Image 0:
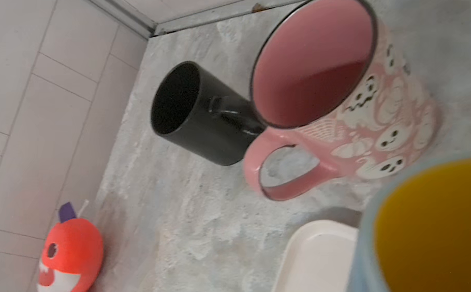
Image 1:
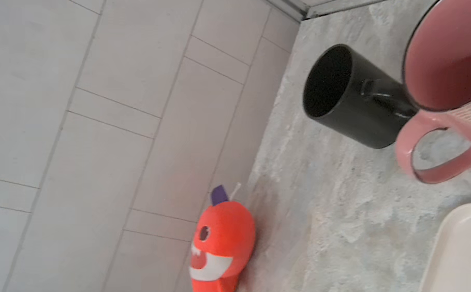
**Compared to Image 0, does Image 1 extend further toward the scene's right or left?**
Left.

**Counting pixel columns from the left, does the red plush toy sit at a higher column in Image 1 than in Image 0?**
Yes.

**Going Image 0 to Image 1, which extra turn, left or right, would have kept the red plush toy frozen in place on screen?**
Right.

